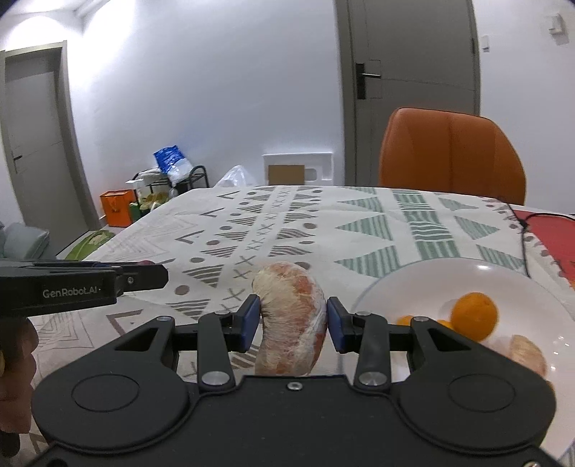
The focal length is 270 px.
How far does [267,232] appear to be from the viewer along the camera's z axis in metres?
0.362

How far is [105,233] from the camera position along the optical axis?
82.35 inches

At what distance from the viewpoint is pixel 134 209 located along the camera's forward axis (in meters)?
1.981

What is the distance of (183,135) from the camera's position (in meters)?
1.784

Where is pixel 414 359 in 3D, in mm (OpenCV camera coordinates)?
(38, 39, 73)

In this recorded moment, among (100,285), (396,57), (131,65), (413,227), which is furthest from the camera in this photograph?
(131,65)

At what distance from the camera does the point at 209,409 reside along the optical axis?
0.149ft

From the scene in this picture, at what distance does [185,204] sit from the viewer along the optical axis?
1.647ft

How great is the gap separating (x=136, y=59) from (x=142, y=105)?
42.8cm

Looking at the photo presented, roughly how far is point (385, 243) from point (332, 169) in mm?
1426

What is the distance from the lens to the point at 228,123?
5.498 feet

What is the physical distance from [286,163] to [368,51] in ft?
2.961

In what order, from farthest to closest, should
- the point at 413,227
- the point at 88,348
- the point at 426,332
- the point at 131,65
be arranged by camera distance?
the point at 131,65
the point at 413,227
the point at 88,348
the point at 426,332

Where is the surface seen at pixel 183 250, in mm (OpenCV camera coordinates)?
(-147, 18, 335)

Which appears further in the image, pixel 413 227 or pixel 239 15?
pixel 239 15

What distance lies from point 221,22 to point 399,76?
121.0cm

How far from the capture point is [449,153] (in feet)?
2.141

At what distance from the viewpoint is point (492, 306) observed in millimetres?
159

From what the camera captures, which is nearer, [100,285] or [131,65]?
[100,285]

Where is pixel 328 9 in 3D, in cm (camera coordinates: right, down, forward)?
(20.3, -137.0, 117.0)

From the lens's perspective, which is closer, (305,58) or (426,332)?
(426,332)

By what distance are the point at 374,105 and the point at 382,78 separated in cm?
18.2

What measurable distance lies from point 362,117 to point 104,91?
221.8 centimetres
